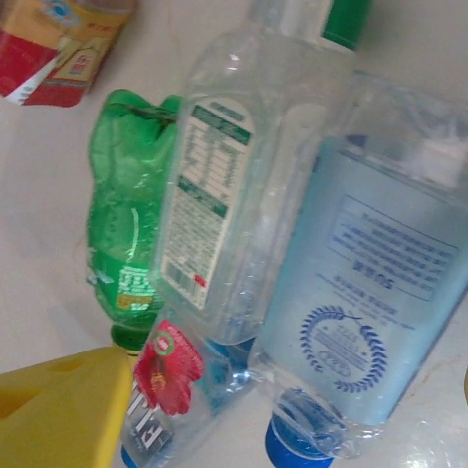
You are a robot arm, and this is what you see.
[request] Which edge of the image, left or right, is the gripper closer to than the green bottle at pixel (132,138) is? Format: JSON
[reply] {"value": "right"}
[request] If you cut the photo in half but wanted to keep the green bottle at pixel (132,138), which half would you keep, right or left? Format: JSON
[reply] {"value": "left"}
